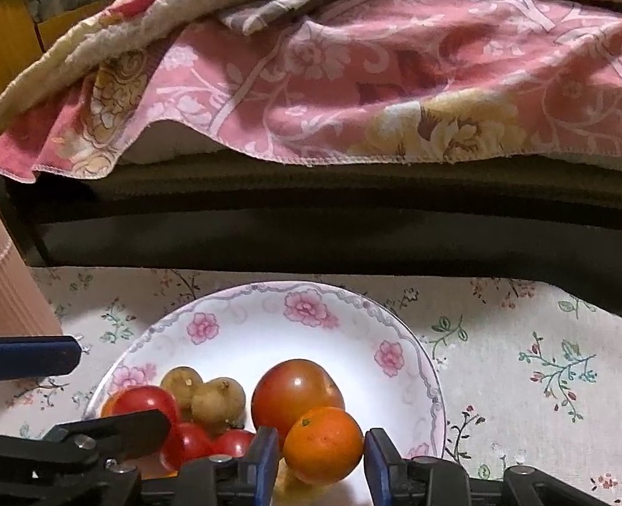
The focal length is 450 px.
Input: Which has more distance from the camera: the spot at pixel (509, 405) or the spot at pixel (381, 299)? Answer in a sentence.
Output: The spot at pixel (381, 299) is further.
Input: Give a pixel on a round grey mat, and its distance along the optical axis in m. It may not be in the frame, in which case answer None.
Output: None
Input: Find the depth of the tabletop located at (586, 350). [m] No need to be exact. Answer in a sentence. It may not be in the frame, in which case answer None.
Output: I'd estimate 0.21 m.
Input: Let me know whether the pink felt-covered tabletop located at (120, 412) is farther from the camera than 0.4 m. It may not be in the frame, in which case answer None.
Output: None
